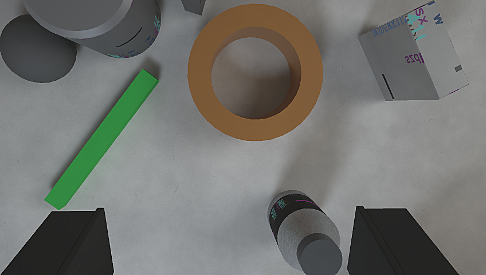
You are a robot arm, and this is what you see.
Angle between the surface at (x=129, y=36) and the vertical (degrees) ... 0 degrees
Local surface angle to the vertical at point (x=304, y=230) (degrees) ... 28 degrees
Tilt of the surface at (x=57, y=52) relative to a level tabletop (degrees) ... 50 degrees
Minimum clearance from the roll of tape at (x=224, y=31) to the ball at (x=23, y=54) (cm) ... 9.8cm
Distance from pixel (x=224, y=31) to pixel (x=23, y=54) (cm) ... 15.7cm
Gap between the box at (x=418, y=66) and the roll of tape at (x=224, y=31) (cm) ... 5.3cm
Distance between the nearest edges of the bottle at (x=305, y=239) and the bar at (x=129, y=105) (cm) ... 15.6cm
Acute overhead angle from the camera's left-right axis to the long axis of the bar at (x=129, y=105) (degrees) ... 52 degrees
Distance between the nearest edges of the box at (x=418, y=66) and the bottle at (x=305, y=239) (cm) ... 12.0cm
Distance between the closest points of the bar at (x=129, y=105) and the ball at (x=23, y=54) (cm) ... 4.7cm
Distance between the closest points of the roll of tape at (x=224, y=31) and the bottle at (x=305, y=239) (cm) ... 6.0cm
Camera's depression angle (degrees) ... 84 degrees
